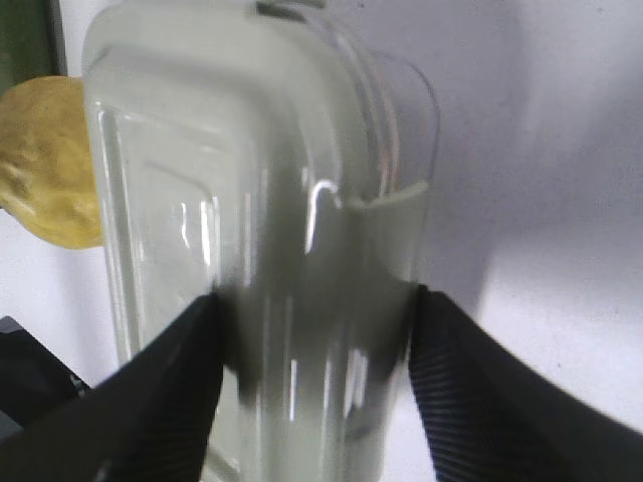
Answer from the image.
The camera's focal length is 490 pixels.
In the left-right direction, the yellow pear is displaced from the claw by 0.103 m to the left.
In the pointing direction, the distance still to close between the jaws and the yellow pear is 0.083 m.
